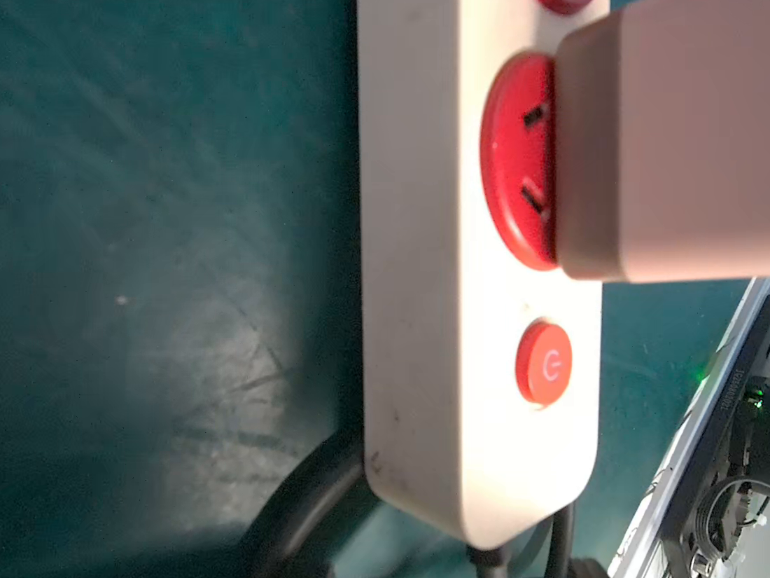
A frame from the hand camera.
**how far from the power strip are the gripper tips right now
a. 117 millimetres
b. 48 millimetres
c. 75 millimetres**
b

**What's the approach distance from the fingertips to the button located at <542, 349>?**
12 millimetres

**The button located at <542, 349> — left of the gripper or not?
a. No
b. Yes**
a

